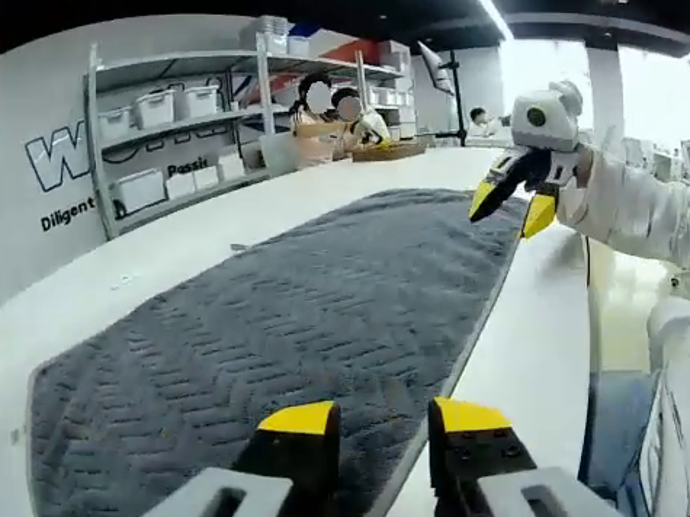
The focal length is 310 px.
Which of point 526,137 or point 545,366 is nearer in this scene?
point 545,366

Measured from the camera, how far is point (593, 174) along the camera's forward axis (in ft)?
0.86

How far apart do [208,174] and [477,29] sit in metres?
4.93

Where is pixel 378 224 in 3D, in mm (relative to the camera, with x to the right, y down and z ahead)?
(47, -49, 437)

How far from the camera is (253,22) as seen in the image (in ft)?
7.52

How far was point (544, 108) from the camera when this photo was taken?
9.56 inches

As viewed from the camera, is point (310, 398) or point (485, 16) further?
point (485, 16)

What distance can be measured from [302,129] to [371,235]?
1.47 m

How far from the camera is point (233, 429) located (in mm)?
143

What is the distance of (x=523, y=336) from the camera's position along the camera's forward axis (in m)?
0.18

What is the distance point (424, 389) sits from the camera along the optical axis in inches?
6.00

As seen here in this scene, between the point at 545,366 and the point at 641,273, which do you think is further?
the point at 641,273

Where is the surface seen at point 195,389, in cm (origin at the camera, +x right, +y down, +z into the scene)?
(-10.2, 8.5, 17.5)

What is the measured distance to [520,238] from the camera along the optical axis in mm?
329

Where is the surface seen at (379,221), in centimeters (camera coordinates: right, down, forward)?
(5.1, -5.4, 44.8)

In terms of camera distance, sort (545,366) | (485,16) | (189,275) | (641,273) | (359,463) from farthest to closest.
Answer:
(485,16) → (641,273) → (189,275) → (545,366) → (359,463)

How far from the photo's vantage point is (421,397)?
14.8 centimetres

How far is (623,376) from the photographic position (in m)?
0.25

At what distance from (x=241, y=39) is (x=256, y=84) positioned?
0.56 metres

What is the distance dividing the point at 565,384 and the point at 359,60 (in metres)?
4.07

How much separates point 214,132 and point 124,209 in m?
1.25

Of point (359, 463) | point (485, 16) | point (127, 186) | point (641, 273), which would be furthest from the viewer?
point (485, 16)

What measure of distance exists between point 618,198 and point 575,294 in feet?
0.56
